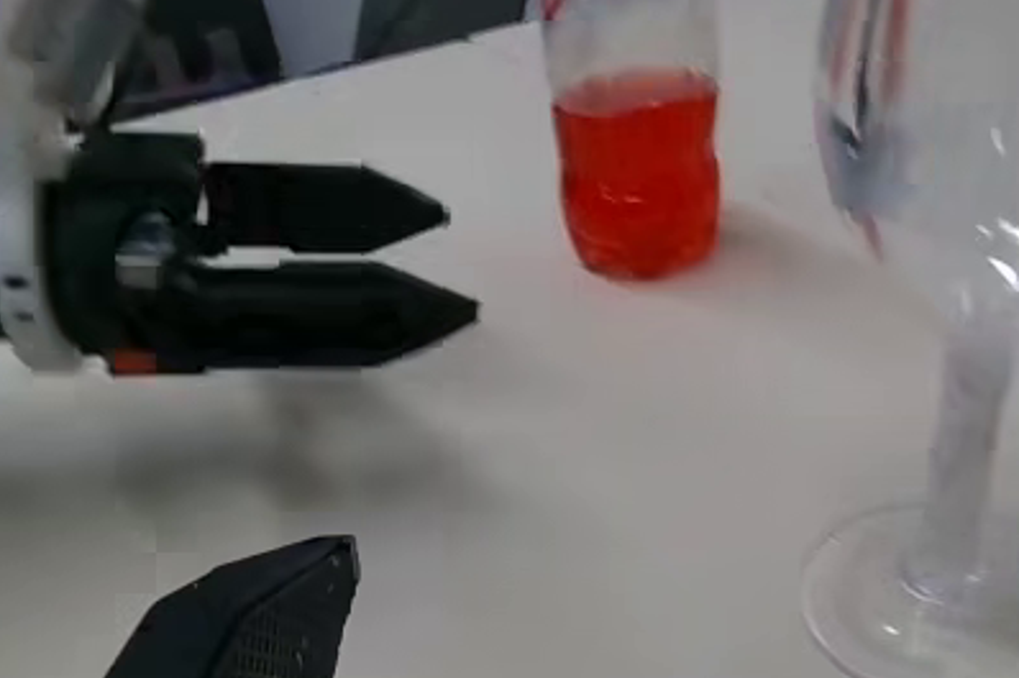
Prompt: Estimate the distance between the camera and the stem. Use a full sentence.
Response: The distance between the camera and the stem comes out to 23.9 cm.

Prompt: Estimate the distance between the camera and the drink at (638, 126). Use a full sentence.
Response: The distance between the camera and the drink at (638, 126) comes out to 36.7 cm.

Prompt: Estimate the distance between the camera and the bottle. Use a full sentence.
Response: The distance between the camera and the bottle comes out to 35.4 cm.

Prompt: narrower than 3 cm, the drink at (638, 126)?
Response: No

